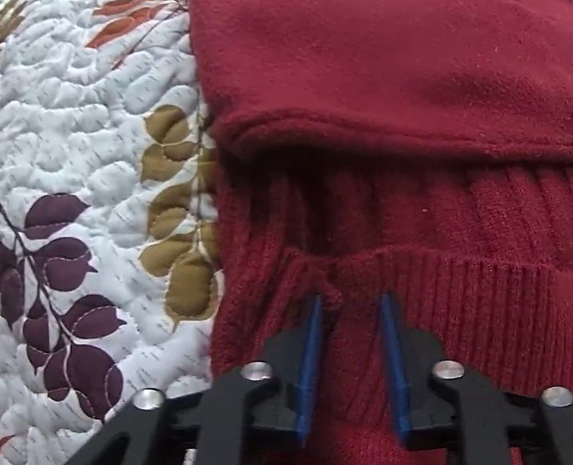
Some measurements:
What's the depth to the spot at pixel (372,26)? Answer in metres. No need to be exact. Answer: 0.17 m
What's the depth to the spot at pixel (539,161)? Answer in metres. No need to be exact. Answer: 0.15 m
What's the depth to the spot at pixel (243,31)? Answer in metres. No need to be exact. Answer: 0.15 m
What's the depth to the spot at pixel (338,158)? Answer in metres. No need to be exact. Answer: 0.14 m
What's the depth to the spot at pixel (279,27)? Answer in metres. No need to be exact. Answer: 0.16 m
